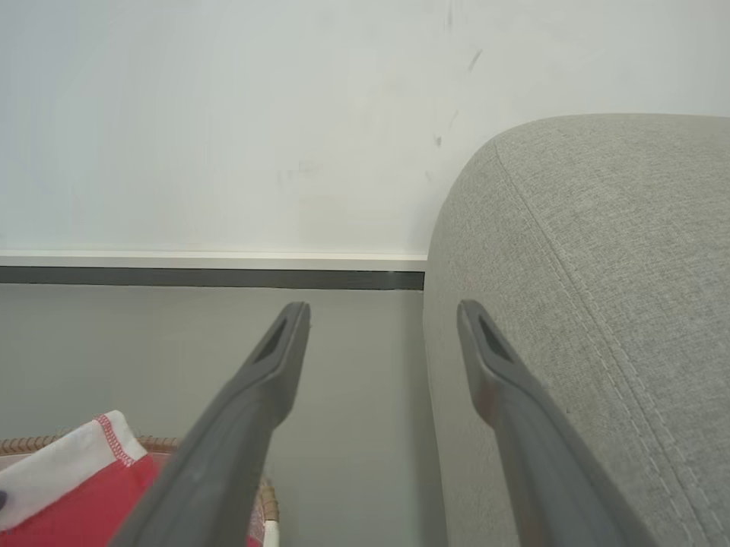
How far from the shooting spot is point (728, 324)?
11.8 cm

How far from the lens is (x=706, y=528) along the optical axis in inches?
3.37

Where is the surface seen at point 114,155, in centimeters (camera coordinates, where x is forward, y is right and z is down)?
(50.1, -32.1, -15.1)

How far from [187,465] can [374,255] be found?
1.683 feet

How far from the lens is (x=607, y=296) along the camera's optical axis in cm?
14.9

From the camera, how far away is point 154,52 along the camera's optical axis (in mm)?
428

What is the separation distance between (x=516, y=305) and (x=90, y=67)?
52.5 cm

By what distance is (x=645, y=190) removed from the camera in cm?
18.4

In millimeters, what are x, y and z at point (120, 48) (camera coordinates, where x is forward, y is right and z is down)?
(427, -267, -246)

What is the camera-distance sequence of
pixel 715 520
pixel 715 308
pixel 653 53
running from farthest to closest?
pixel 653 53 → pixel 715 308 → pixel 715 520

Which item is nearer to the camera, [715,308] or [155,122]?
[715,308]

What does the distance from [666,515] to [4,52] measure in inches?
26.85

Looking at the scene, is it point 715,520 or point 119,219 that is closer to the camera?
point 715,520

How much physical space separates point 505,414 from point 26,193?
0.70 m

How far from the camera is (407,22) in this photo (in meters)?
0.39

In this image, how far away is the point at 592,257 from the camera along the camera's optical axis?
0.17 meters

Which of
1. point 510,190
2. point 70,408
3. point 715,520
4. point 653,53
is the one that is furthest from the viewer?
point 70,408

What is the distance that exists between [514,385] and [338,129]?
1.452ft

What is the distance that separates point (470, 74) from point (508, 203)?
254mm

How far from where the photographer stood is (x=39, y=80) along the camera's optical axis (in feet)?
1.48

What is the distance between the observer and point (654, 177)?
0.627 feet

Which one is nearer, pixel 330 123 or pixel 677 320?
pixel 677 320

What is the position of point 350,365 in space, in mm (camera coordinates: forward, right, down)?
(511, -21, 129)
